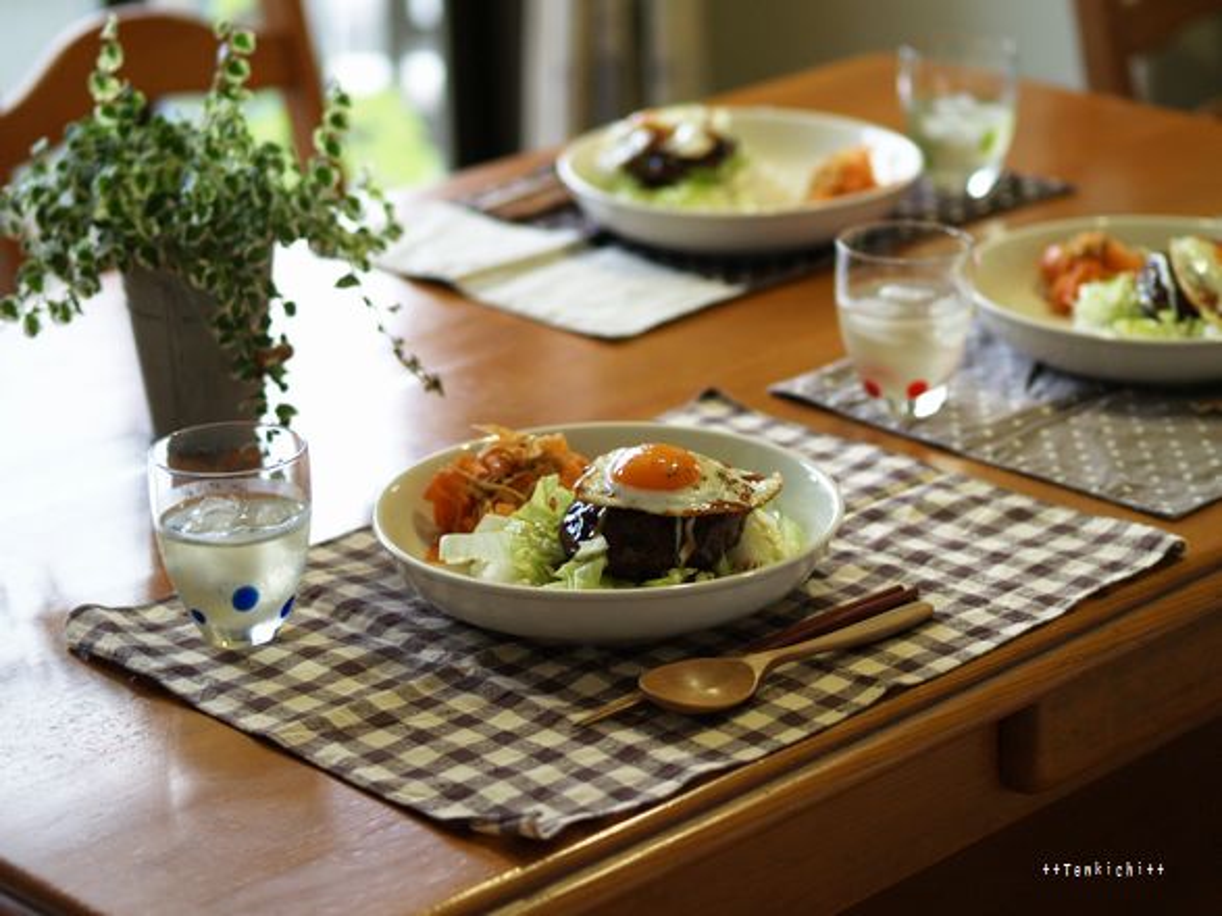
Estimate the actual length of the white plate seen at [615, 606]. Measure in meters. -> 0.20
Give the true size of the salad greens seen at [550, 567] along its longest axis. Measure in meters. -> 0.17
depth of the salad greens seen at [550, 567]
Measure in meters. -> 1.45
